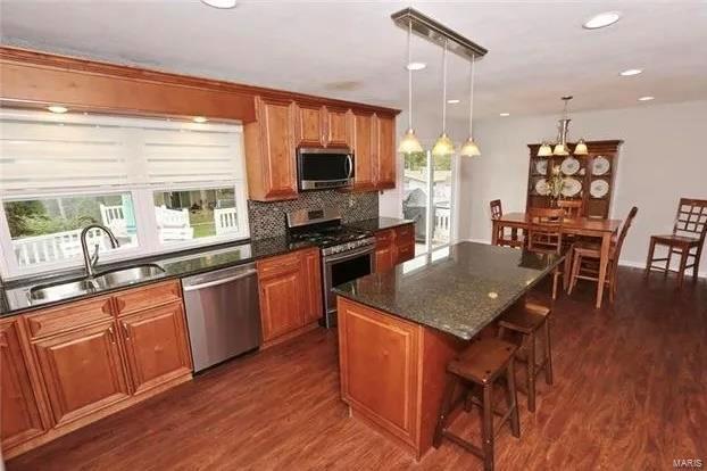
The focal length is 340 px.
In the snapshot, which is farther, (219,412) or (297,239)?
(297,239)

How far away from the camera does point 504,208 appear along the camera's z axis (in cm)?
632

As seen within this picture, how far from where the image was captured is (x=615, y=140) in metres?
4.89

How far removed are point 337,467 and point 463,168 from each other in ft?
18.4

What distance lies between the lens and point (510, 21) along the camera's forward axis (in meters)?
1.82

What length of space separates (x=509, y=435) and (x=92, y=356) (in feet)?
8.55

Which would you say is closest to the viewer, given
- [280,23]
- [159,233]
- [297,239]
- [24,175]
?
[280,23]

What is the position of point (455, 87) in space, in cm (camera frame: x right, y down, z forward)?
(100, -145, 335)

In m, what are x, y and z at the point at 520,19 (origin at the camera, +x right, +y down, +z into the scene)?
(0.88, -1.14, 1.81)

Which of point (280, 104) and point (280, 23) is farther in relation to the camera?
point (280, 104)

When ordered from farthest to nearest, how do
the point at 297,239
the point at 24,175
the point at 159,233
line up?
the point at 297,239
the point at 159,233
the point at 24,175

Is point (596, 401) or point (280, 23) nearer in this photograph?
point (280, 23)

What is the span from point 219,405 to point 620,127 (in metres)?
6.11

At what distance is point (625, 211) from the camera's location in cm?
512

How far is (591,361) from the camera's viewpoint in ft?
9.05

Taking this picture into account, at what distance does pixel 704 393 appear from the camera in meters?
2.34

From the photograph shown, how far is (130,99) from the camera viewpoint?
2.29 metres

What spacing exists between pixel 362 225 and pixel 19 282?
10.0 feet

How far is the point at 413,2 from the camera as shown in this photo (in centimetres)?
161

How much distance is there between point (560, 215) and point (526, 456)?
308 cm

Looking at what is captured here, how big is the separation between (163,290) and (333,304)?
1.60m

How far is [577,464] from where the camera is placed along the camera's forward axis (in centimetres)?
183

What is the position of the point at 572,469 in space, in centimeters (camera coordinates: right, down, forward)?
(115, 123, 180)
